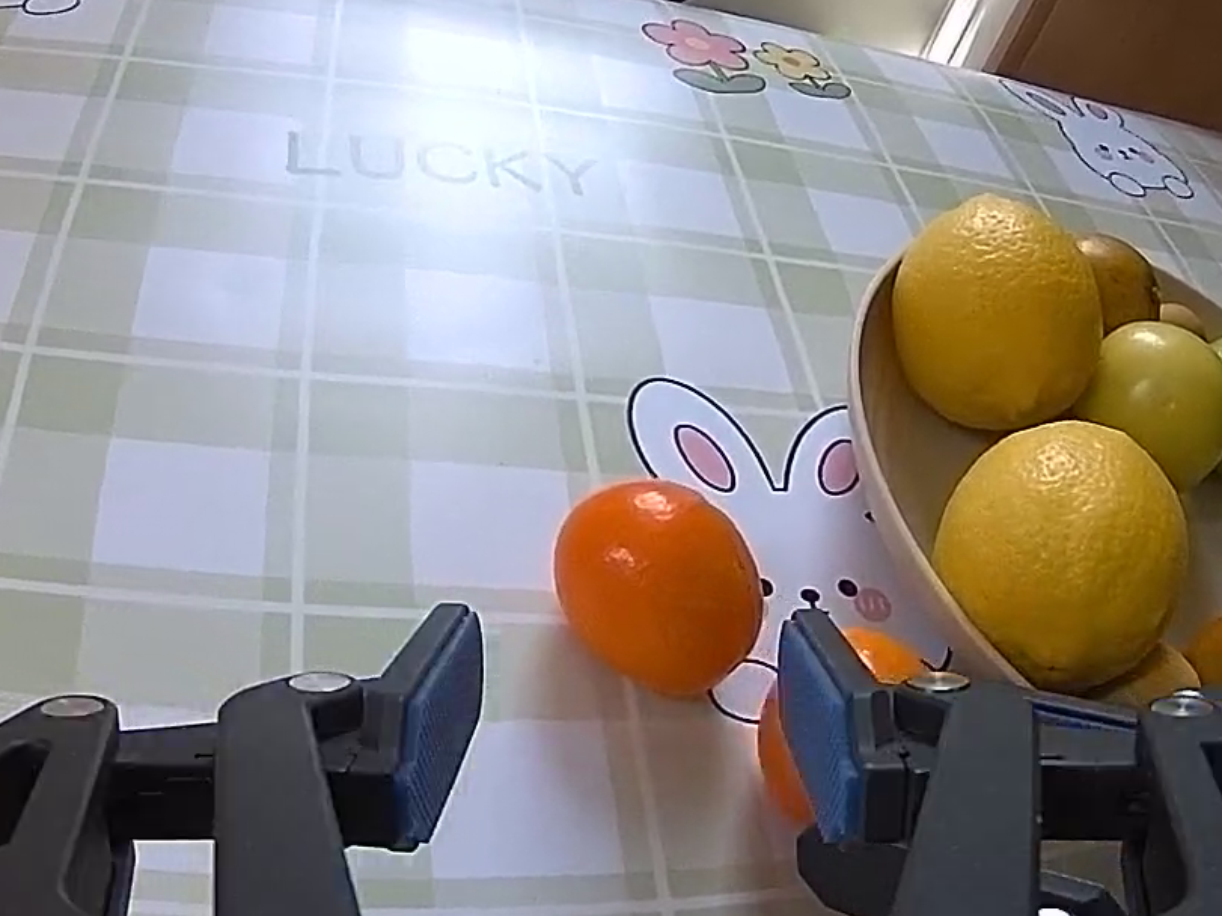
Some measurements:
If a cursor that belongs on the round yellow-green fruit near (1061, 549) sat on the small orange near (659, 589) instead, which way would it be off, right or left?
Answer:
Left.
Would a person facing the camera see the round yellow-green fruit near (1061, 549) to the left of the small orange near (659, 589)?
Answer:
Yes.
